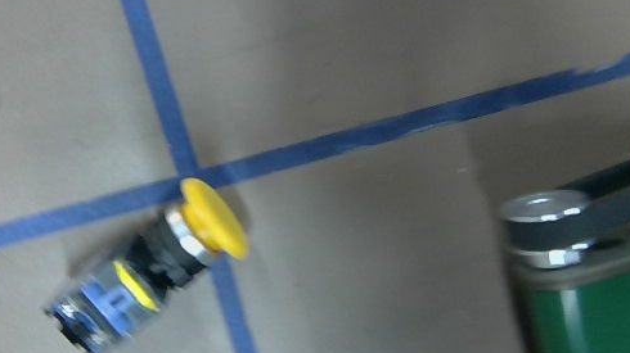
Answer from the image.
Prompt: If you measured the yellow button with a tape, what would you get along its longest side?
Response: 0.038 meters

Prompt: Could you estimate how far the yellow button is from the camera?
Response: 0.226 meters

